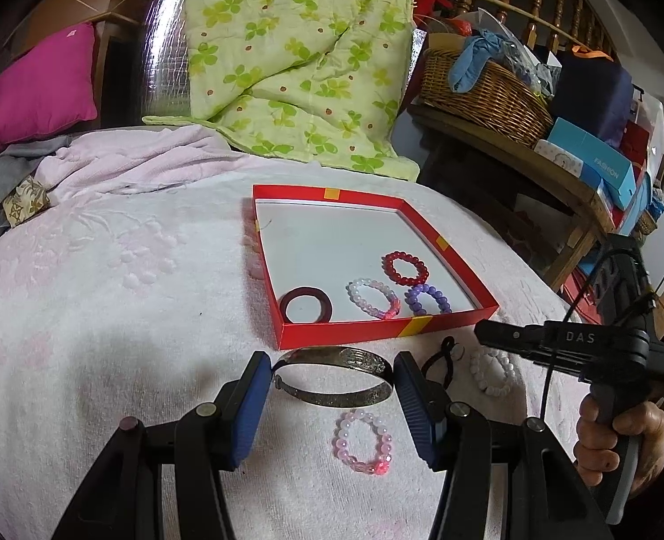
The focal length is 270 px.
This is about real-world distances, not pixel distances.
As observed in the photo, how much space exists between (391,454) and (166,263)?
0.27 meters

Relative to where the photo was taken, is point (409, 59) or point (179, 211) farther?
point (409, 59)

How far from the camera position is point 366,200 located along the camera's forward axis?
0.45 metres

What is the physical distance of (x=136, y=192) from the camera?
391 mm

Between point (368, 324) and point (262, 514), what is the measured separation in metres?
0.16

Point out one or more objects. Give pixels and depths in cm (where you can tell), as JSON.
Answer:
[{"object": "wicker basket", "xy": [481, 93], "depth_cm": 57.3}, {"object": "red tray", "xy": [343, 334], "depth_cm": 21.4}, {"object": "pink bead bracelet", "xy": [365, 442]}, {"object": "pink-and-clear bead bracelet", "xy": [373, 296]}, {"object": "dark red bangle", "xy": [305, 304]}, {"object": "green quilt", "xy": [294, 70], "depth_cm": 71.3}]

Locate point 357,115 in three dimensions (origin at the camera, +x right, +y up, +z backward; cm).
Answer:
(8.2, 50.4, -78.6)

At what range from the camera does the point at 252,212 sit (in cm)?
36.6

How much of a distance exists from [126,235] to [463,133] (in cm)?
89.0

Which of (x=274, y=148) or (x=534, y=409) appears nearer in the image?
(x=534, y=409)

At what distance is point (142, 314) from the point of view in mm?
193

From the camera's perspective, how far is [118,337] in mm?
167

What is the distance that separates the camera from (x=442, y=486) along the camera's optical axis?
0.14 meters

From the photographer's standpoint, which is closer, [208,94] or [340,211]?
[340,211]

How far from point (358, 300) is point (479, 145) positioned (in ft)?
2.32

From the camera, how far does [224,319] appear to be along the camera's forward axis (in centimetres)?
21.8

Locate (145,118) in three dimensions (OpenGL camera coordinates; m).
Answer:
(-0.487, 0.409, -0.510)

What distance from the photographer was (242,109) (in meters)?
0.70
